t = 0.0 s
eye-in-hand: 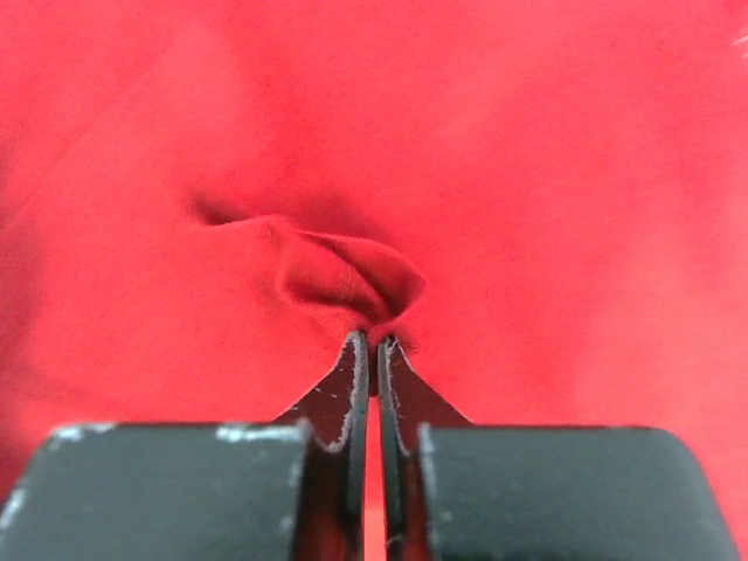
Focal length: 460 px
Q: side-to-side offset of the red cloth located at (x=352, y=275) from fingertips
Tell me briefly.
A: Close to 7 millimeters left.
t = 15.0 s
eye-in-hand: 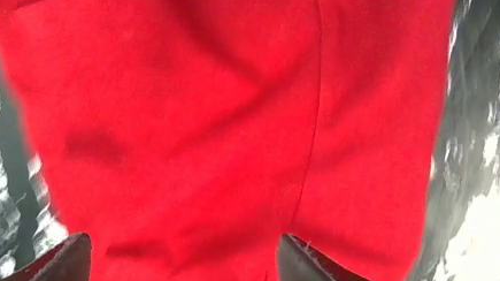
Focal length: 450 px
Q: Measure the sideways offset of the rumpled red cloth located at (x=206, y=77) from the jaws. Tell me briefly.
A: Should be 13 millimeters right.
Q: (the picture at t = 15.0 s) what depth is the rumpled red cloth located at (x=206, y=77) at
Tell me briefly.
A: Roughly 252 millimeters from the viewpoint.
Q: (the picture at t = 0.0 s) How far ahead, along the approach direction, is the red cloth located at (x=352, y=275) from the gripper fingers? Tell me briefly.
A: I'd say 25 millimeters.
